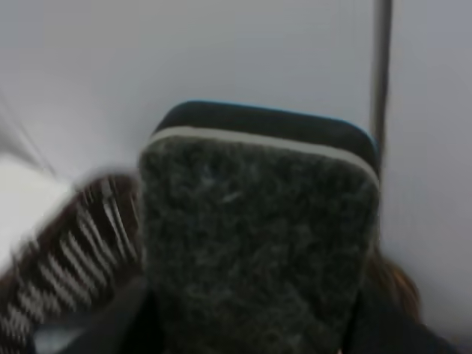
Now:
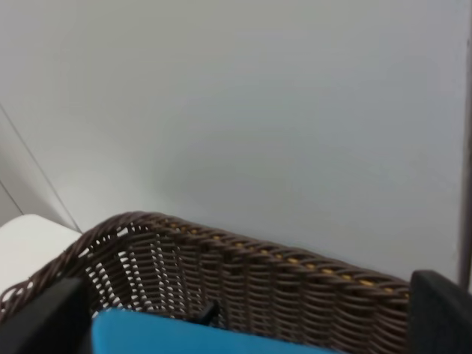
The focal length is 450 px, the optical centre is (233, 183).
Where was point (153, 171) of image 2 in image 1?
[118, 133]
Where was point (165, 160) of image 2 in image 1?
[130, 125]
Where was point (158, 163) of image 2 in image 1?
[123, 127]
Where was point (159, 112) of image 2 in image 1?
[123, 85]
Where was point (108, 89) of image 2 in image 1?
[73, 62]
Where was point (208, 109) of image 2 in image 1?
[169, 86]
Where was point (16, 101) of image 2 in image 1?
out of view
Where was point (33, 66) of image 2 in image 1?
out of view
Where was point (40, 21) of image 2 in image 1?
out of view
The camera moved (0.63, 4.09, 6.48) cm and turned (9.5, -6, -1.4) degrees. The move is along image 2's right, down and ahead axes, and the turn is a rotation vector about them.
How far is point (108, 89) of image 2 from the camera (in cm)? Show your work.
In image 1: (73, 62)
Lens distortion: small
Without the rotation = (73, 62) rotated by (-9.5, 6, 1.4) degrees = (130, 139)
Disparity in y = 139 - 89 = 50 px
Pixels from centre = 139 - 183 = -44 px
Depth = (focal length × move down - pixels from centre × move ahead) / disparity = (450 × 4.09 - (-44) × 6.48) / 50 = (1840.5 - (-285.12)) / 50 = 2125.62 / 50 = 42.5 cm
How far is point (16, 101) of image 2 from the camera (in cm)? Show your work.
In image 1: out of view, so can't triangulate
Depth by eye ≈ 53.6 cm
